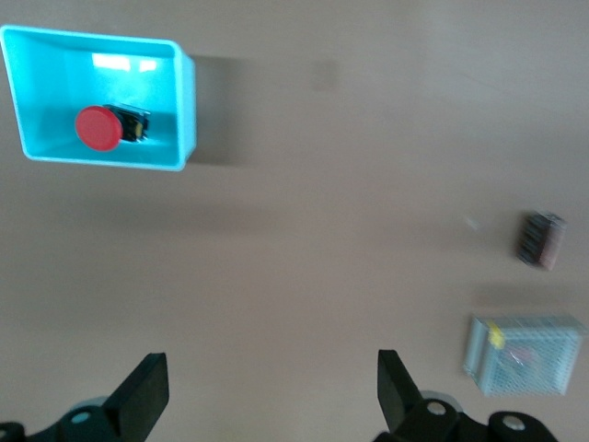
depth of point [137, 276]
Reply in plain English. Approximately 44.4 centimeters.
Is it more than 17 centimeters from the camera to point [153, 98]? Yep.
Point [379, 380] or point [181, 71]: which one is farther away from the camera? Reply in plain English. My answer is point [181, 71].
